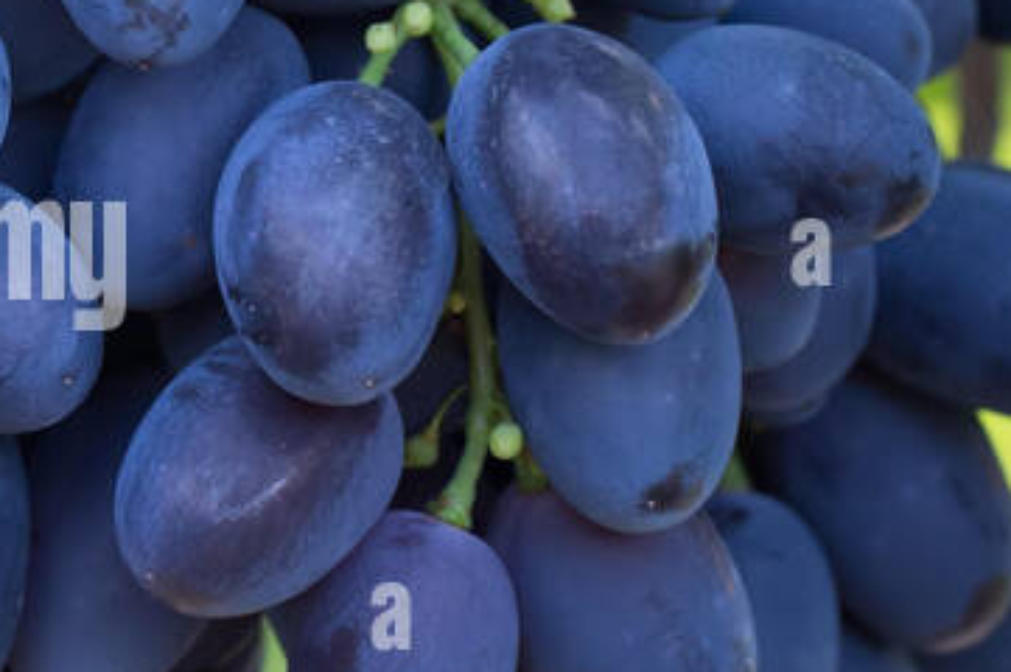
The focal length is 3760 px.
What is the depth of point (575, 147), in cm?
27.5
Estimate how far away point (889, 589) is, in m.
0.326
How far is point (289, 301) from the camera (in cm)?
27.3
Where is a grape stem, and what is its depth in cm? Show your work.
Position in the image: (480, 385)
Endpoints: (466, 533), (469, 225)
Size in the image = sqrt((469 - 466)**2 + (533 - 225)**2) = 308 px
Physical size ~ 2.5 cm
Distance = focal length * physical size / size in the image = 3760 * 2.5 / 308 = 30.5 cm
